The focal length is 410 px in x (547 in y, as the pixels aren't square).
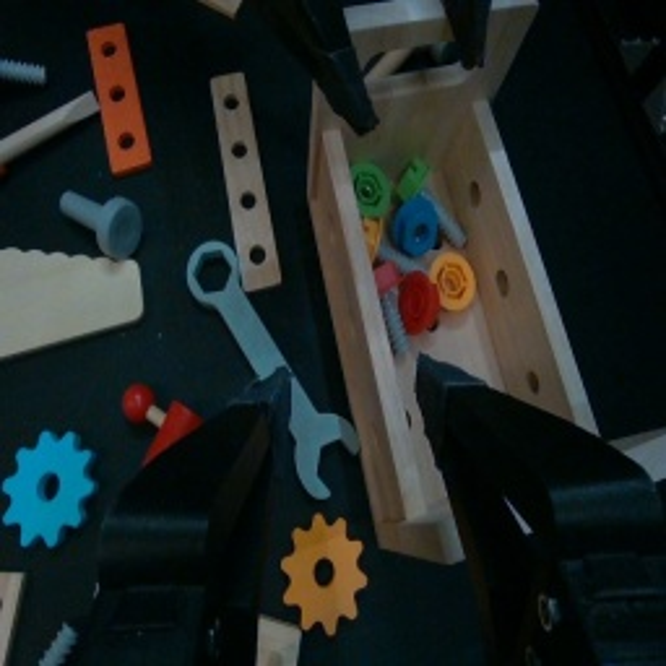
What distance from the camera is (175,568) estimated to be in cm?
7.2

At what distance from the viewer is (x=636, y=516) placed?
0.07 metres

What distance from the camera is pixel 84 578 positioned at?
24.9 cm

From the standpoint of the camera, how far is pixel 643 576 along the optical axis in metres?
0.07

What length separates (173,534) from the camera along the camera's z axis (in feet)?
0.24

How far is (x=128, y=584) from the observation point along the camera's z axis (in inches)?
2.86
